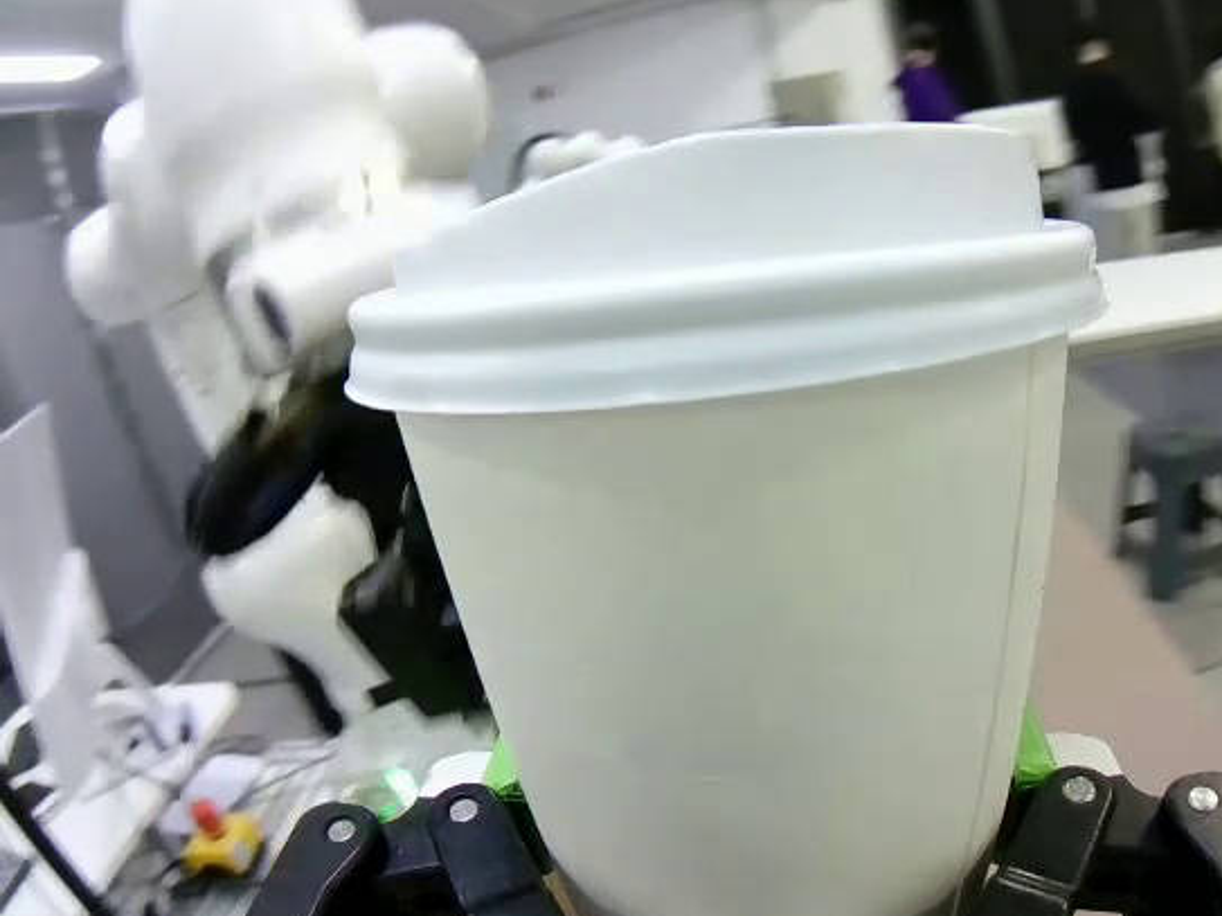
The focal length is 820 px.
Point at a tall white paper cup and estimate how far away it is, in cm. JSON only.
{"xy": [723, 388], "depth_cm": 5.9}
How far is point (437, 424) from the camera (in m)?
0.069
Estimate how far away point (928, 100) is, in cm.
406.5
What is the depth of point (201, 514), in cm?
21.1
